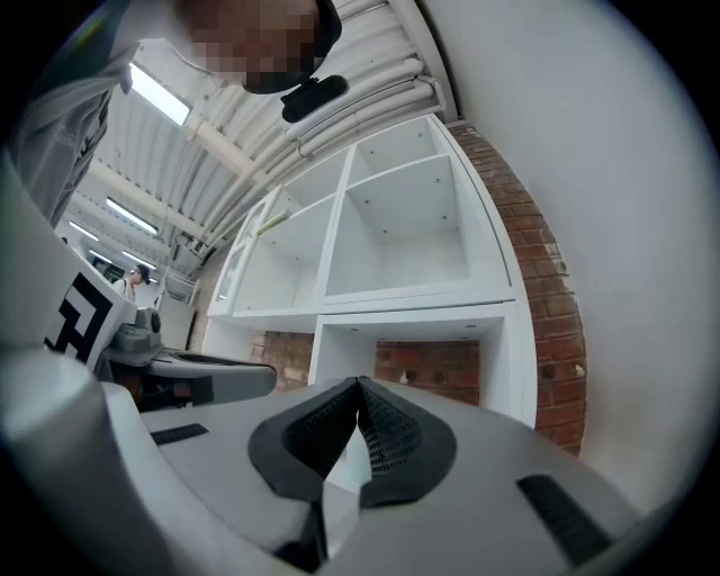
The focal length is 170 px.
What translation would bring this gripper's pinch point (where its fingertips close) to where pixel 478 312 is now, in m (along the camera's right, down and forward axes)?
(0.145, -0.025, 0.067)

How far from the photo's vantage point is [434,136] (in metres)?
0.367

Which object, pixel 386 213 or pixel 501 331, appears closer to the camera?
pixel 501 331

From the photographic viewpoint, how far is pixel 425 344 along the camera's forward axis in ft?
1.519

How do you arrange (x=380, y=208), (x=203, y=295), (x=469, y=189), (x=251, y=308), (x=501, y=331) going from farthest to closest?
(x=203, y=295)
(x=251, y=308)
(x=380, y=208)
(x=469, y=189)
(x=501, y=331)

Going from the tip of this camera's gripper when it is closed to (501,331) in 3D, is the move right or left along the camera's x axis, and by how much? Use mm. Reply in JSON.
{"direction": "right", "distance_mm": 182}

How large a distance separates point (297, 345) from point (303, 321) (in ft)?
1.270

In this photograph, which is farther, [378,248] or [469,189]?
[378,248]

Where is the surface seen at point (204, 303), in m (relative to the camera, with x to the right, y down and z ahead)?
(-2.097, 0.199, 1.804)

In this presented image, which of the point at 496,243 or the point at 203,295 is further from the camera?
the point at 203,295

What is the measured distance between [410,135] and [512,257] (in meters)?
0.540

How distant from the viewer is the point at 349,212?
1.342 feet

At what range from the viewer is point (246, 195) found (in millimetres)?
1372

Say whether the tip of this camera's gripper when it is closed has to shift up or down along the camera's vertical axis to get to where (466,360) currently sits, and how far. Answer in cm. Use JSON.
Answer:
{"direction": "down", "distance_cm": 14.1}

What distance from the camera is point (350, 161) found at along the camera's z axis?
47.0cm

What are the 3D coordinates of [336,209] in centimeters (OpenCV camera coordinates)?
(-5.7, -19.0, 38.6)

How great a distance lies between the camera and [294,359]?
68.2 cm

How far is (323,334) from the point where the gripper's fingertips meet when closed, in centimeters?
18.7

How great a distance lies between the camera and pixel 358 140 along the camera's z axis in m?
0.939

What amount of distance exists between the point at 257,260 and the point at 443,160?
65.8cm

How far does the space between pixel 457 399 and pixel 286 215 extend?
74.5cm

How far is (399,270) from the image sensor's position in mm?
513

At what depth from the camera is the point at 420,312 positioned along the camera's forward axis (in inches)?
8.24

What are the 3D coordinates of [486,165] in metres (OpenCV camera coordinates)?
(0.576, -0.560, 0.569)

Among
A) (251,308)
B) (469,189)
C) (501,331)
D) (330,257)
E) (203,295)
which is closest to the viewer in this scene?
(501,331)

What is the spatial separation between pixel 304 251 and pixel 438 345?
57.4 centimetres

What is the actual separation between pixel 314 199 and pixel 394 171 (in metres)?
0.552
